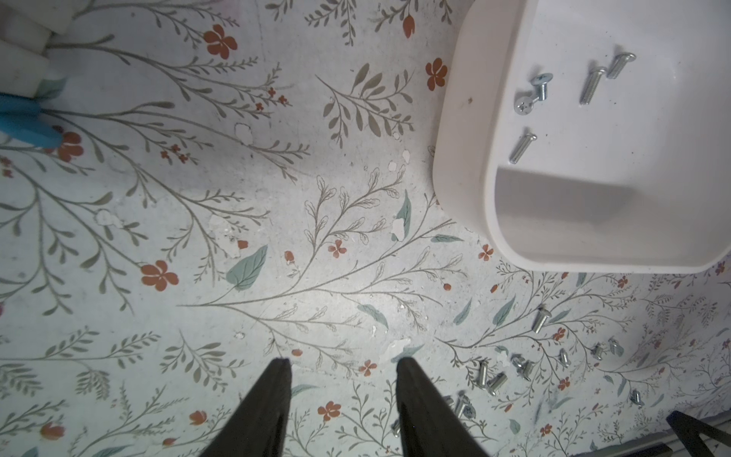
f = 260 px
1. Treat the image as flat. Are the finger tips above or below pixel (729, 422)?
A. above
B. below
A. above
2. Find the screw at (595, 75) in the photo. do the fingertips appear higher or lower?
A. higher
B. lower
B. lower
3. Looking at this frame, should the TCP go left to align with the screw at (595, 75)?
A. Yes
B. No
B. No
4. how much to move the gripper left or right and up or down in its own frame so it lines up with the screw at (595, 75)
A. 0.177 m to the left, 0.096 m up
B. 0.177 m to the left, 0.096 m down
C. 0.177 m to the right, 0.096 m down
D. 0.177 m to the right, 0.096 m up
D. 0.177 m to the right, 0.096 m up
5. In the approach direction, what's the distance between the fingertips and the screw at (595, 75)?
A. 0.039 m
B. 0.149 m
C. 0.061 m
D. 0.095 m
B. 0.149 m
